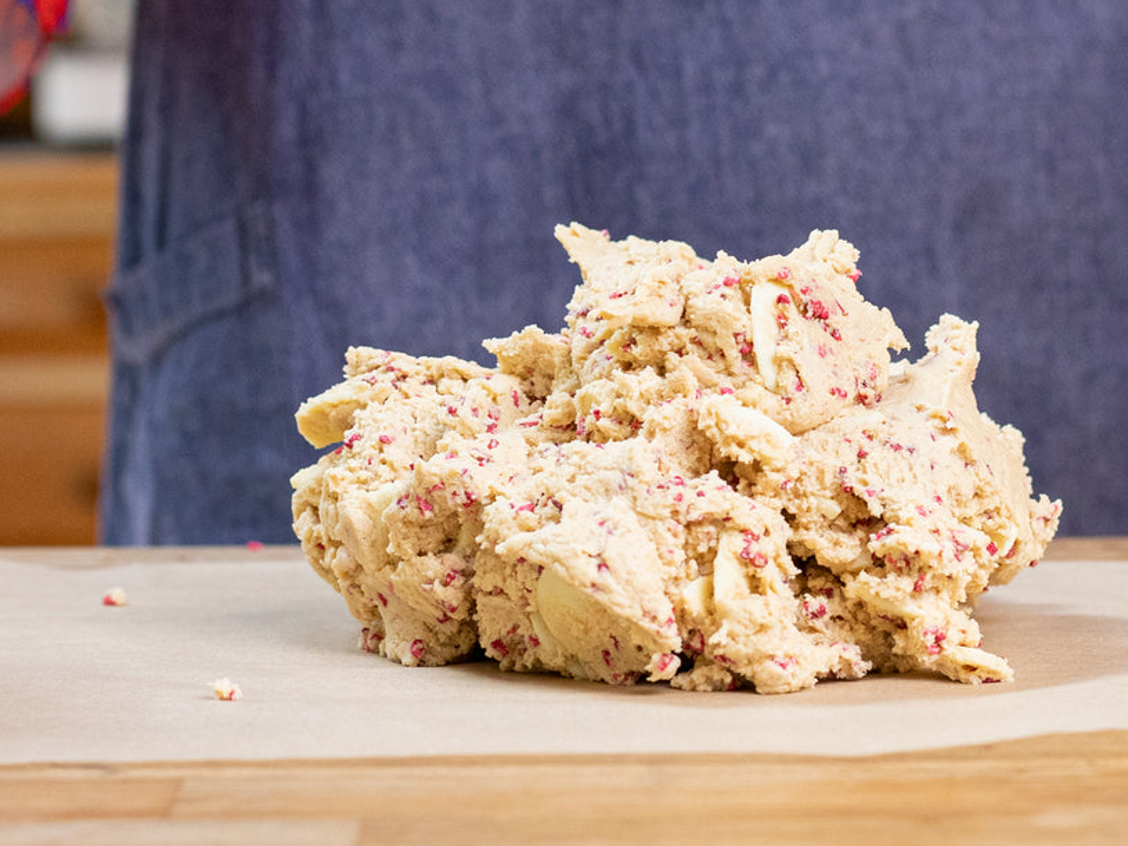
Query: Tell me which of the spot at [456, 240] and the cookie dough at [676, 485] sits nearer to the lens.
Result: the cookie dough at [676, 485]
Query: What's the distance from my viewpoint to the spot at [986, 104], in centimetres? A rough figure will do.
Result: 106 cm
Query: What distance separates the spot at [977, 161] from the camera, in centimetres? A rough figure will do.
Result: 105 cm
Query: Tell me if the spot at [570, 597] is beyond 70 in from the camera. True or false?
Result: false
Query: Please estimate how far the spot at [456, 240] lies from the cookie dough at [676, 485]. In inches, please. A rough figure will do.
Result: 12 in
